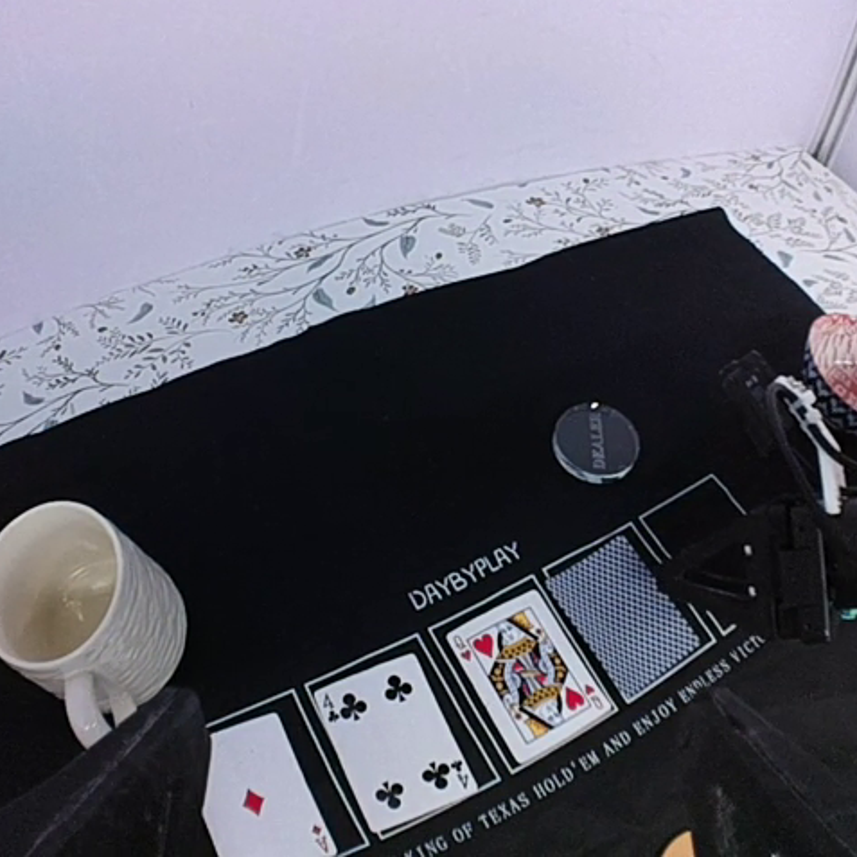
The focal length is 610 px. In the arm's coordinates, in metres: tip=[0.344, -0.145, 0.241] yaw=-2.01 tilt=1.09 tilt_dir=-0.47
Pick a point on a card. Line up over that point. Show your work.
Card: pixel (261, 811)
Where the gripper would land: (418, 786)
Error right in the image: about -0.082 m
Error up in the image: about -0.019 m
Image right, in the arm's axes = (cos(yaw), sin(yaw)) = (cos(-2.01), sin(-2.01)) = (-0.425, -0.905)
Image up, in the arm's axes = (-sin(yaw), cos(yaw)) = (0.905, -0.425)
Move = error right * image right + error up * image up = -0.082 * (-0.425, -0.905) + (-0.019) * (0.905, -0.425) = (0.018, 0.082) m
New position = tip + move = (0.344, -0.145) + (0.018, 0.082) = (0.362, -0.063) m
Length of the move = sqrt(0.018^2 + 0.082^2) = 0.084 m
Already lined up (within 0.02 m)? 0.084 >= 0.02, so no
